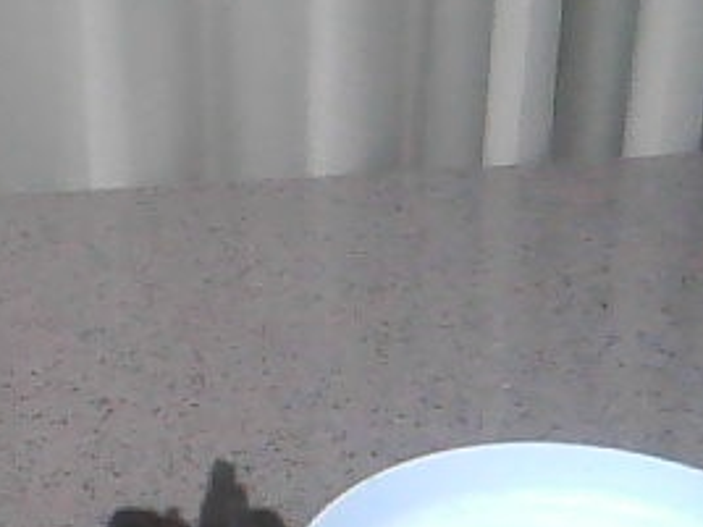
how far apart pixel x=352, y=171 and pixel x=554, y=45
(in millimeters) Answer in a sentence.
In the real scene, pixel x=352, y=171 and pixel x=554, y=45 are separated by 138 millimetres, point to point.
What depth does the camera see pixel x=457, y=302 at in millimeters? Answer in a sentence.
From the lens, pixel x=457, y=302 is about 629 millimetres away.
I'd like the distance from the camera to pixel x=554, y=45. (in millimeters) Answer in a sentence.
Relative to the camera, pixel x=554, y=45 sits at a depth of 786 millimetres.
